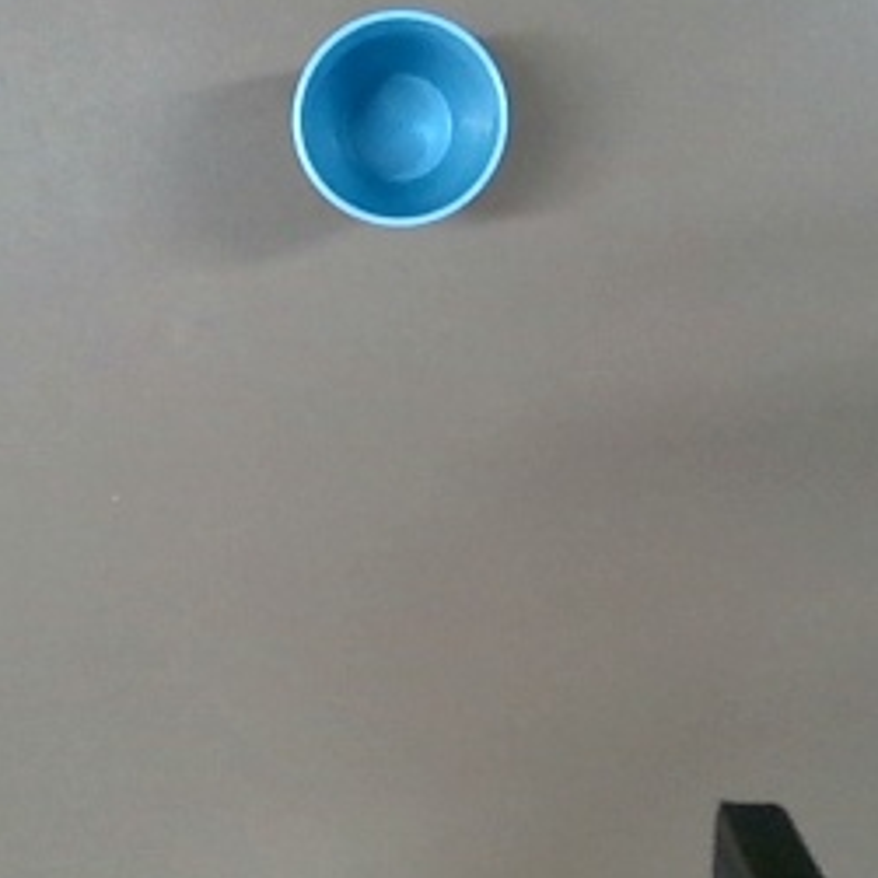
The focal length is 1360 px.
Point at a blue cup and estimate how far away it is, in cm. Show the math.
Pixel: (400, 96)
Endpoints: (292, 118), (508, 118)
Span in pixels = 508 - 292 = 216 px
True span: about 8.6 cm
Depth = focal length * true span / span in pixels = 1360 * 8.6 / 216 = 54.1 cm
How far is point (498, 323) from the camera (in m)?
0.608
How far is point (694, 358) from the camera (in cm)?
61.2
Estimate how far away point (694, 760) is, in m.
0.639
